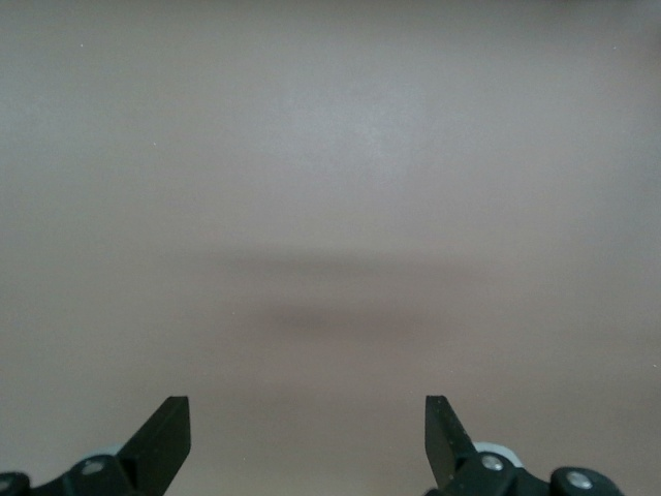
Q1. Could you tell me how far apart the point at (180, 332) and the point at (258, 354) really are, in m?
A1. 0.133 metres.

Q2. How far from the point at (286, 267) is the point at (146, 370), in m?
A2. 0.298 metres.

Q3. Distance between the point at (129, 224) and the point at (482, 291) please
Answer in m.
A3. 0.555 metres.

Q4. How far off is the point at (129, 224) from whoever took this picture, in m?
A4. 0.621 metres.

